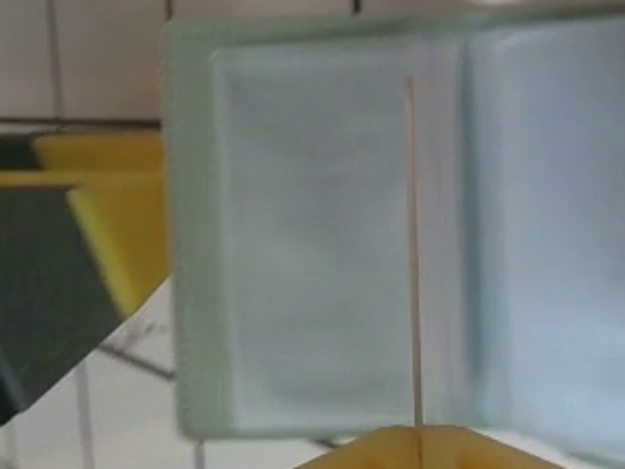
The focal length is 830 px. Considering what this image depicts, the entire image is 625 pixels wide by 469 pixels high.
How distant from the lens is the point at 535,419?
0.204m

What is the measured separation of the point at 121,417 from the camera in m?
0.383

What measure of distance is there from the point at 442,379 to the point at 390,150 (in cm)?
6.0

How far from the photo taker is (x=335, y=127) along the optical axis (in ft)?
0.662

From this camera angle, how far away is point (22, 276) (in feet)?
0.695

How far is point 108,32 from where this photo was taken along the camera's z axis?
1.118 ft

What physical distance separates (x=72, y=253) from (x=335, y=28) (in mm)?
85

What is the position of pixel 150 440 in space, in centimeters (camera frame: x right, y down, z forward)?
(-6.7, 8.6, 36.5)

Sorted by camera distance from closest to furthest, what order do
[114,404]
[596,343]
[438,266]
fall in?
[596,343] < [438,266] < [114,404]

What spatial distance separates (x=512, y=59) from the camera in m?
0.192

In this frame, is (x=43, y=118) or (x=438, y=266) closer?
(x=438, y=266)

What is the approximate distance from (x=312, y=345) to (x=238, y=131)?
0.056m

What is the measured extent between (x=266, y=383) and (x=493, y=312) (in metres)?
0.060

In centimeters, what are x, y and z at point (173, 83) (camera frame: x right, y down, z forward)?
(-3.3, -3.7, 20.5)

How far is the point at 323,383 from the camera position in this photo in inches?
8.41

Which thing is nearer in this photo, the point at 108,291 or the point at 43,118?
the point at 108,291

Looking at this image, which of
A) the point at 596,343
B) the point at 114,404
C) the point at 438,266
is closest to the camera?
the point at 596,343

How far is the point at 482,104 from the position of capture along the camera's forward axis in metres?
0.200

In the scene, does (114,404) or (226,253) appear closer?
(226,253)

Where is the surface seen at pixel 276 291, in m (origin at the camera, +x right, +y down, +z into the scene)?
(-0.008, 0.014, 0.210)

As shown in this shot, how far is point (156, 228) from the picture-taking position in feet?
0.722

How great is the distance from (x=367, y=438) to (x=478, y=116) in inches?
5.07

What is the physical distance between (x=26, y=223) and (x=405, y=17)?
10.5 cm
